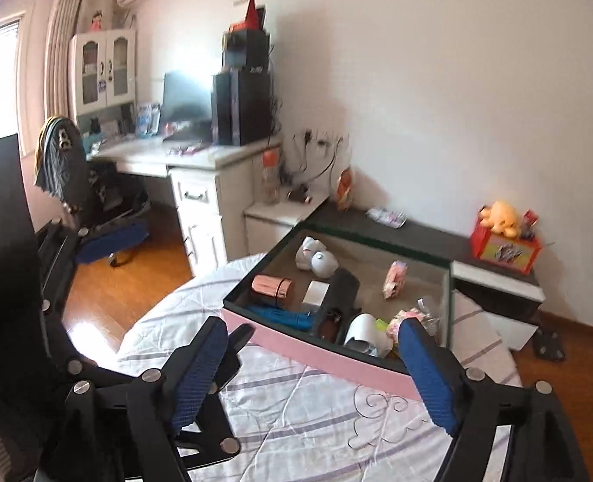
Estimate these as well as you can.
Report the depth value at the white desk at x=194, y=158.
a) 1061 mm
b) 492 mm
a

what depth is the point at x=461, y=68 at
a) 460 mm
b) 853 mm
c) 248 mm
b

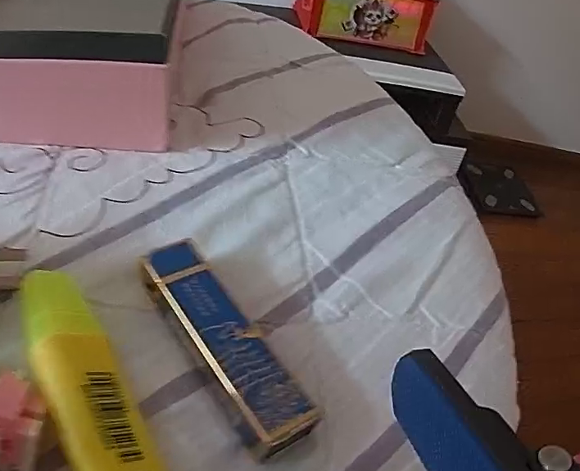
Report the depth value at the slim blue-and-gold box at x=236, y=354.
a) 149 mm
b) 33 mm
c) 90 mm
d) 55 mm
a

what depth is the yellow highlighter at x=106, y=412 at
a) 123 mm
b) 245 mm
a

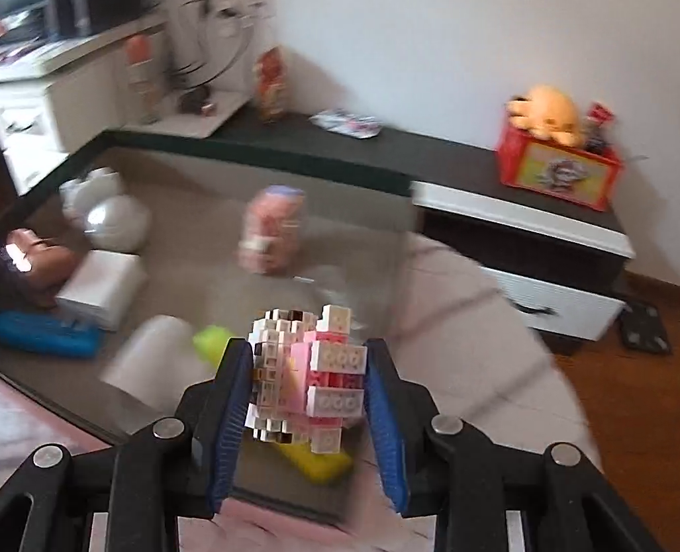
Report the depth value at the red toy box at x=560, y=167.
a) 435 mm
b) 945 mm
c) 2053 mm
b

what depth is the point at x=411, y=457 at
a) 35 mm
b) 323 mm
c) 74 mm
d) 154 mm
c

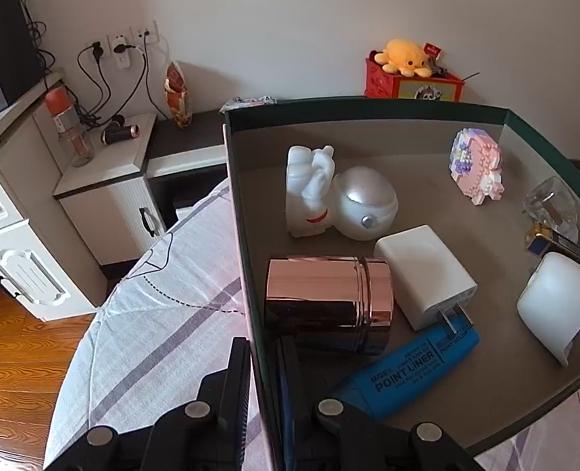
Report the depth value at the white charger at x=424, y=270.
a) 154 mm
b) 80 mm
a

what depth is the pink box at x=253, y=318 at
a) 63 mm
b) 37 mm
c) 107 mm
c

